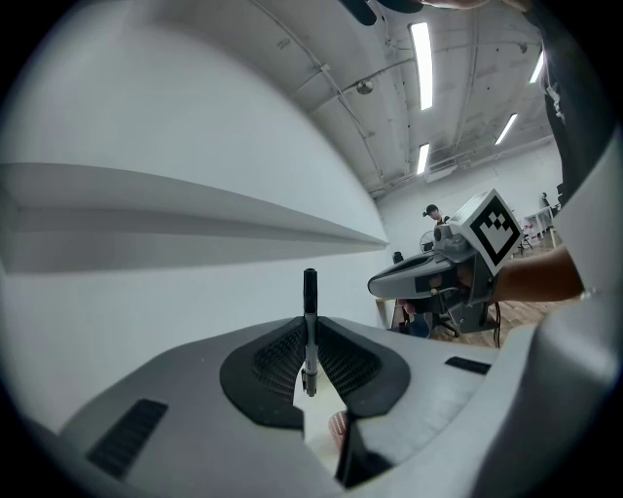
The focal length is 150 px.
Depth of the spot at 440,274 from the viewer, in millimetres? Roughly 125 mm.
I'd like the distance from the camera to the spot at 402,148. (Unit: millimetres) Roughly 2776 mm.
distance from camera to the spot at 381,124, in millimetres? Roughly 2090 mm.
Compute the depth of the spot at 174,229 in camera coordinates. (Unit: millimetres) Roughly 334 mm.
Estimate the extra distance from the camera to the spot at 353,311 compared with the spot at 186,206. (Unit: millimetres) Roughly 758 mm.
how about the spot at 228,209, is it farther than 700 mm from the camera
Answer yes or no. No.
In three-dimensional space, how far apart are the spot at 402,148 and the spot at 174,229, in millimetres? Roughly 4236 mm.
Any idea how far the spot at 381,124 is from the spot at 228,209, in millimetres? Roughly 3146 mm.
